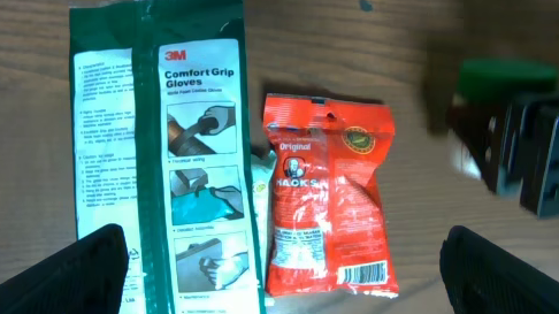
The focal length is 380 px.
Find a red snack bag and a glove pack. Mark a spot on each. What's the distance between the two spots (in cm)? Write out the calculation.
Red snack bag: pixel (322, 193), depth ~ 29.2 cm
Glove pack: pixel (188, 137), depth ~ 27.0 cm
Gap across the image ~ 10.9 cm
Depth gap = 29.2 - 27.0 = 2.2 cm
Straight-line distance = sqrt(gap across the image**2 + depth gap**2) = sqrt(10.9**2 + 2.2**2) = 11.1 cm
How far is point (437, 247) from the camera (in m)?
0.345
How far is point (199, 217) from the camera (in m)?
0.264
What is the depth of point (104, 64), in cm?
28.2
